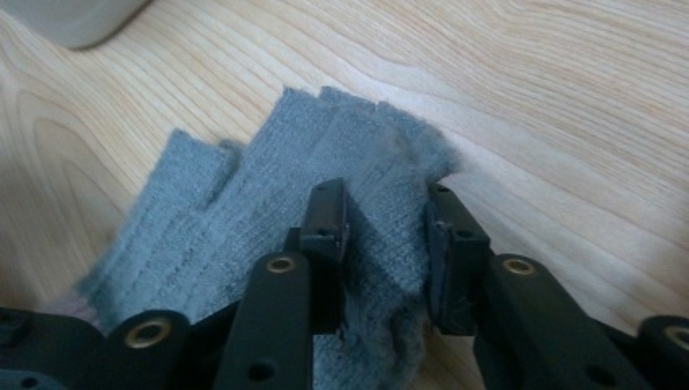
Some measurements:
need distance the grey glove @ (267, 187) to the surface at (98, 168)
10 cm
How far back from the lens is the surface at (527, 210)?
11 cm
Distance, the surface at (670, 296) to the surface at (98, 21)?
26 cm
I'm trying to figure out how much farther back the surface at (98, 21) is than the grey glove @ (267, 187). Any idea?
7 cm
